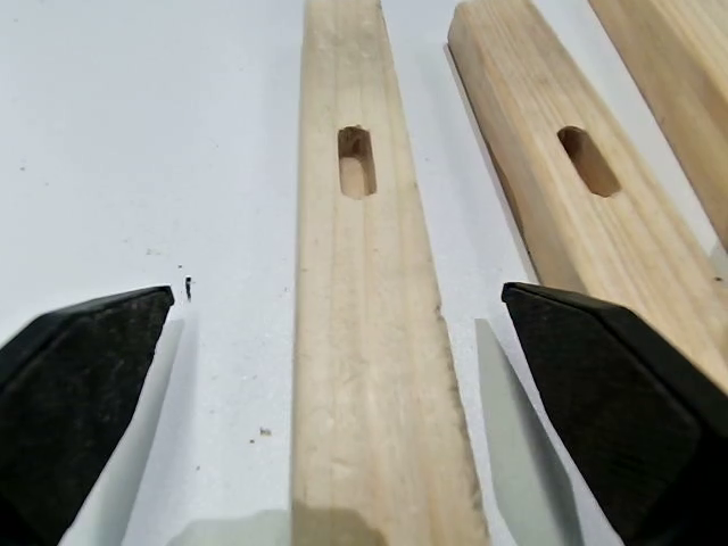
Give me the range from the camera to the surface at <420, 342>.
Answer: Roughly 8.6cm.
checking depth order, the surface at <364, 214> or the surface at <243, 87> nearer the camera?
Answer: It looks like the surface at <364, 214> is nearer.
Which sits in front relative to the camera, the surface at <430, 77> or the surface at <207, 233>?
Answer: Should be the surface at <207, 233>.
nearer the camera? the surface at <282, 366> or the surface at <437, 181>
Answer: That's the surface at <282, 366>.
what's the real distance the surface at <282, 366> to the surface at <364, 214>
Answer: Looks like 5.1cm.
